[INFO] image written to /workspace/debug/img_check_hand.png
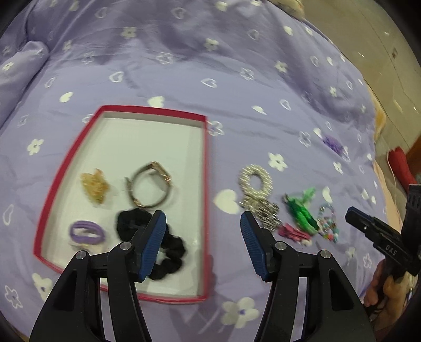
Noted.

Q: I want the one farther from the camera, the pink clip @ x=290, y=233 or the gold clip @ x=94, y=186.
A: The pink clip
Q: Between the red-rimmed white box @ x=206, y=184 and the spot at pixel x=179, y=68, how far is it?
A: 339 millimetres
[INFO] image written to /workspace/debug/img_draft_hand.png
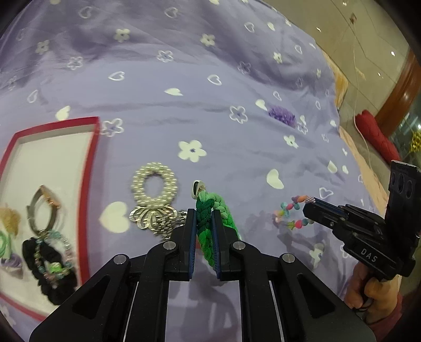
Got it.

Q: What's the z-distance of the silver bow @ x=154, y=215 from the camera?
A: 173 millimetres
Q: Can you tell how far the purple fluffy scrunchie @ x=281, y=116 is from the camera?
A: 356 millimetres
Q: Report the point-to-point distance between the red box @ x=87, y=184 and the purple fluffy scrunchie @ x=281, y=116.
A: 421 millimetres
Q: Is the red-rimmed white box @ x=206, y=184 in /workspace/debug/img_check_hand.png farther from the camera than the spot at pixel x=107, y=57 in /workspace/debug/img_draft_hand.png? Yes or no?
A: No
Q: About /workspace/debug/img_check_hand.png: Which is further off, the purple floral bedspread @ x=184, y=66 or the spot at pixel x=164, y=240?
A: The purple floral bedspread @ x=184, y=66
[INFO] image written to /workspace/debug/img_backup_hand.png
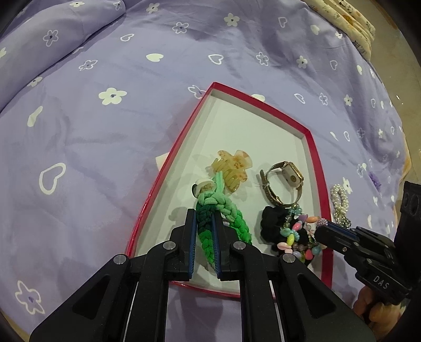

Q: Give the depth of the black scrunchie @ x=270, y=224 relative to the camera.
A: 147 millimetres
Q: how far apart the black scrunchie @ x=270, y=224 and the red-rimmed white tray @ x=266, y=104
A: 214 millimetres
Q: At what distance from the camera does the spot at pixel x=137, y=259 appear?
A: 70 millimetres
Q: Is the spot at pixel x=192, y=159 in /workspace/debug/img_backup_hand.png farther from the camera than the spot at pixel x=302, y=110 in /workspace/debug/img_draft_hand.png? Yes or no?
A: No
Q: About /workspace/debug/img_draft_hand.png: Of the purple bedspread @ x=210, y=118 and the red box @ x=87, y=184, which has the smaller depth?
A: The red box
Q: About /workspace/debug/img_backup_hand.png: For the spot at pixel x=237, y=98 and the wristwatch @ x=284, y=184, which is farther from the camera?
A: The spot at pixel x=237, y=98
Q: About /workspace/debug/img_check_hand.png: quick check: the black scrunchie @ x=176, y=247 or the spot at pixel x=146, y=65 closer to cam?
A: The black scrunchie @ x=176, y=247
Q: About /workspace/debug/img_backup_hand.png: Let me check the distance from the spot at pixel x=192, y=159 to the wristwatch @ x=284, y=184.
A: 130 millimetres
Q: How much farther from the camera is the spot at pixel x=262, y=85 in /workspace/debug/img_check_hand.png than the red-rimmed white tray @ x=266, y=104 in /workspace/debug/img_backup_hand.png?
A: 161 millimetres
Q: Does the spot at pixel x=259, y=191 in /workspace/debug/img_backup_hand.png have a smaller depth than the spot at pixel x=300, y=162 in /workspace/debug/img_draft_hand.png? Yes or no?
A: Yes
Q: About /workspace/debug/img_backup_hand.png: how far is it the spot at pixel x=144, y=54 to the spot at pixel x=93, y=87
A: 144 millimetres
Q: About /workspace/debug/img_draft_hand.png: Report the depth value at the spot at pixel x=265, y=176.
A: 255 millimetres
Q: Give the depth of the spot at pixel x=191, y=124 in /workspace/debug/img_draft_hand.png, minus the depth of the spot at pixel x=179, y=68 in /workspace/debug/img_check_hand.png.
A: -91 millimetres
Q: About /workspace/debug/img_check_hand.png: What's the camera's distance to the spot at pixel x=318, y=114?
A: 470 millimetres
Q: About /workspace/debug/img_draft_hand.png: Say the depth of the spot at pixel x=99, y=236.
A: 142 millimetres
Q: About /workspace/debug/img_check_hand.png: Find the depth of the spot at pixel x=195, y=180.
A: 234 millimetres
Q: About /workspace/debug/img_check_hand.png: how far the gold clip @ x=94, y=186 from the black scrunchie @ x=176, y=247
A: 125 millimetres
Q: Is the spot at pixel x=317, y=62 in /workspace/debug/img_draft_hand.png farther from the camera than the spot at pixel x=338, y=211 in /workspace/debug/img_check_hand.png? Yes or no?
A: Yes
